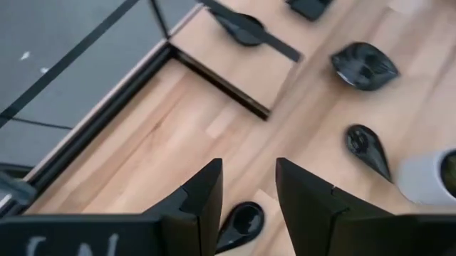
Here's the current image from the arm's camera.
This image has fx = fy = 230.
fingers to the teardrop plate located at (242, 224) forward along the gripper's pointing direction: 157 mm.
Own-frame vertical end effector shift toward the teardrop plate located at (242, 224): Down.
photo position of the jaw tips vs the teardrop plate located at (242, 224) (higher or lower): Higher.
